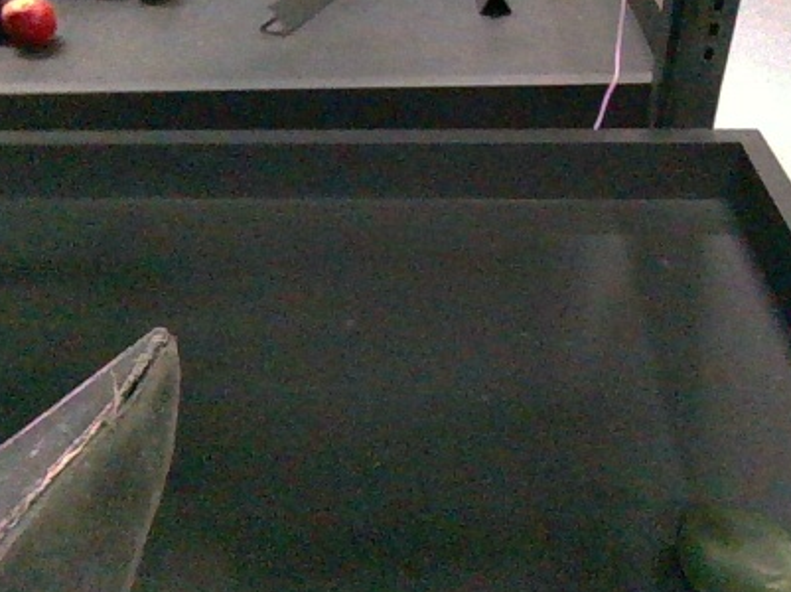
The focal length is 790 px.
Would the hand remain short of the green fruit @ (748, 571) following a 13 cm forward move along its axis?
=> Yes
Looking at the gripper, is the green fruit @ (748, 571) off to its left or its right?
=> right
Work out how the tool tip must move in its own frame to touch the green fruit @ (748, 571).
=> 16.6 cm to the right, then 33.5 cm down, then 19.5 cm forward
